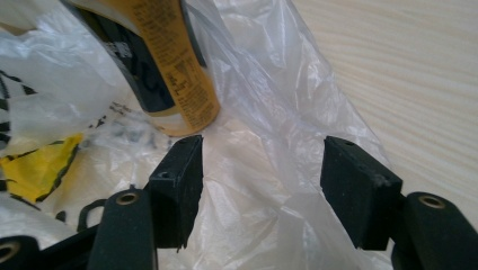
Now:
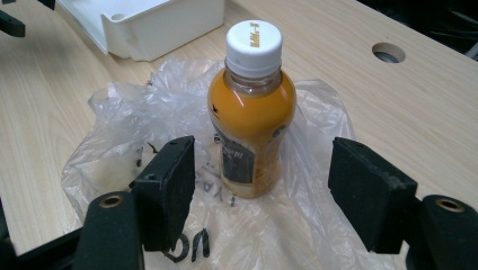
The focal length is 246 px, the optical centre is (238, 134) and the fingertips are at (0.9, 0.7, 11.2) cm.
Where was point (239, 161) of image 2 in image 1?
[135, 65]
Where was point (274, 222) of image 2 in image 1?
[222, 153]
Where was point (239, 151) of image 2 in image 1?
[119, 39]
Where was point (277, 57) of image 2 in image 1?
out of view
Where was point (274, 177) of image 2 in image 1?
[211, 97]
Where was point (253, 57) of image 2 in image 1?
out of view
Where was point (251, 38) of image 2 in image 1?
out of view
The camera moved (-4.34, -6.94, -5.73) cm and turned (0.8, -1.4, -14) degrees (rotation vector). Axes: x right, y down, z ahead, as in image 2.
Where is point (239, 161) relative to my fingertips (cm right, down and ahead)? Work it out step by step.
Same point in image 1: (135, 65)
Lens distortion: small
Without the rotation = (135, 65) rotated by (-0.8, 1.4, 14) degrees = (161, 47)
Shift in y = 47 - 161 = -114 px
Pixels from centre = 47 - 134 = -87 px
Depth = (focal length * move down - pixels from centre * move ahead) / shift = (246 * (-6.94) - (-87) * (-5.73)) / (-114) = (-1707.24 - 498.51) / (-114) = -2205.75 / (-114) = 19.3 cm
Right of the camera = (x - centre x) * depth / focal length = (239 - 238) * 19.3 / 246 = 0.1 cm
Down from the camera = (y - centre y) * depth / focal length = (161 - 134) * 19.3 / 246 = 2.1 cm
Offset = (right, down, depth) - fingertips = (0.1, 2.1, 19.3) - (0.9, 0.7, 11.2) = (-0.8, 1.4, 8.1) cm
Between the fingers? no
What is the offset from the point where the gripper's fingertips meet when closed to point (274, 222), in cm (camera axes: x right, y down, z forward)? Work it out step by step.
Same point in image 1: (222, 153)
Lens distortion: small
Without the rotation = (222, 153) rotated by (-0.8, 1.4, 14) degrees = (223, 153)
Shift in y = 153 - 222 = -69 px
Pixels from centre = 153 - 134 = 19 px
Depth = (focal length * move down - pixels from centre * move ahead) / shift = (246 * (-6.94) - 19 * (-5.73)) / (-69) = (-1707.24 - (-108.87)) / (-69) = -1598.37 / (-69) = 23.2 cm
Right of the camera = (x - centre x) * depth / focal length = (274 - 238) * 23.2 / 246 = 3.4 cm
Down from the camera = (y - centre y) * depth / focal length = (222 - 134) * 23.2 / 246 = 8.3 cm
Offset = (right, down, depth) - fingertips = (3.4, 8.3, 23.2) - (0.9, 0.7, 11.2) = (2.5, 7.6, 12.0) cm
Between the fingers? no
